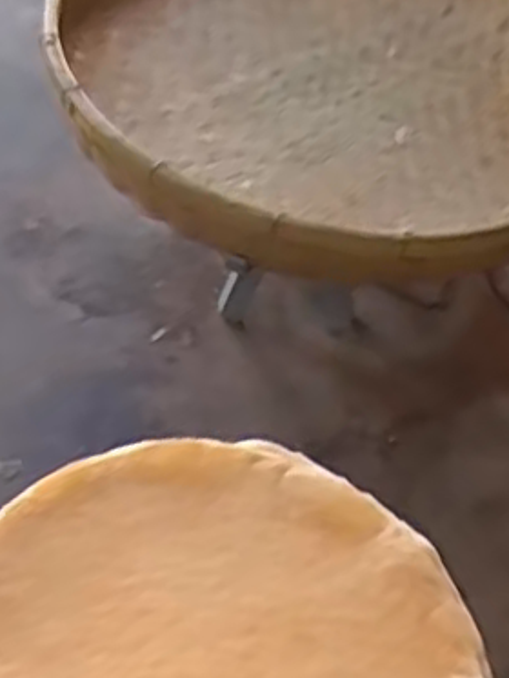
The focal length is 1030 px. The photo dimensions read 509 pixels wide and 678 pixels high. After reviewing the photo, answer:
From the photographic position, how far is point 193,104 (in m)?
1.44

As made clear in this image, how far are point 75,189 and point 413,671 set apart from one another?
1.25 metres

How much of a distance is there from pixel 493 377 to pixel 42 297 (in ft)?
2.43

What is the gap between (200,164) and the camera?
1.36m

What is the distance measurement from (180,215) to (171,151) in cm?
19.4

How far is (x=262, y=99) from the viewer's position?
4.799 ft

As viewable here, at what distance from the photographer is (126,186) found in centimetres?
123.7

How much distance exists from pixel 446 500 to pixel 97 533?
0.96 metres

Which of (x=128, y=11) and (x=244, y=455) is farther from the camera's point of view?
(x=128, y=11)

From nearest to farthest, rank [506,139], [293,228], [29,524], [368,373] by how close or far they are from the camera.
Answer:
1. [29,524]
2. [293,228]
3. [506,139]
4. [368,373]

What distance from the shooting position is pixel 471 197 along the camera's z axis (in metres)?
1.39

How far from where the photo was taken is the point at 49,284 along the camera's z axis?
1.70 metres

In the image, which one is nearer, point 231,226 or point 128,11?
point 231,226

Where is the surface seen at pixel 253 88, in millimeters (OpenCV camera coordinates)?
(-2, -354, 1472)

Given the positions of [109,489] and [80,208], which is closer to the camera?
[109,489]

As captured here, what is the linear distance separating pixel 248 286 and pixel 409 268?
0.50 m

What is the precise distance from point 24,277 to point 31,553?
107.3 cm

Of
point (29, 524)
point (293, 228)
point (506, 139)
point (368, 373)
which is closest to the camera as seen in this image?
point (29, 524)

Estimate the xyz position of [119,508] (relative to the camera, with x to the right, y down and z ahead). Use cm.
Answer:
(-9.4, 11.8, 71.1)

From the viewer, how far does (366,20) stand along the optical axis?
156.8cm

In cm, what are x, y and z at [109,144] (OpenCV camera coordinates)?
(-17.0, -22.9, 121.4)

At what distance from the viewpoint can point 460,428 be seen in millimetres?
1631

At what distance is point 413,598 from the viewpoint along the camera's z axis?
0.69 metres
